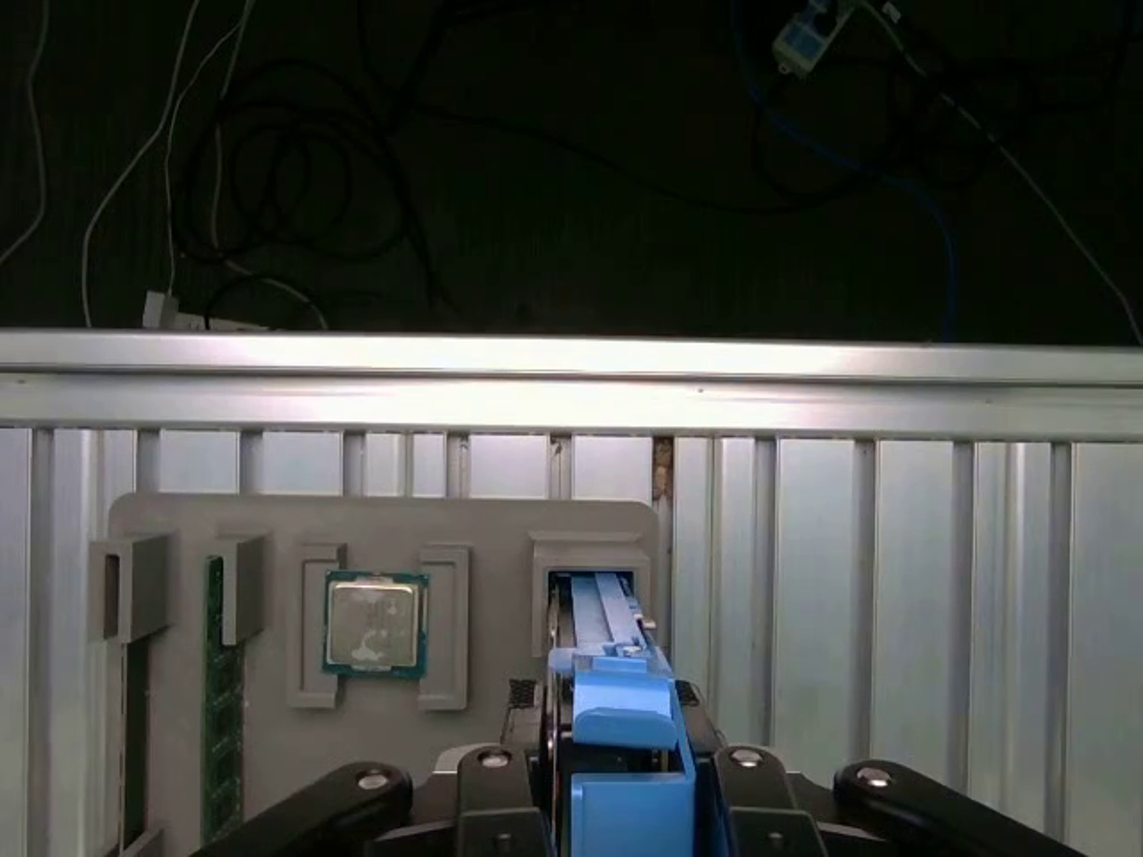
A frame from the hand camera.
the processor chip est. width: 3 cm
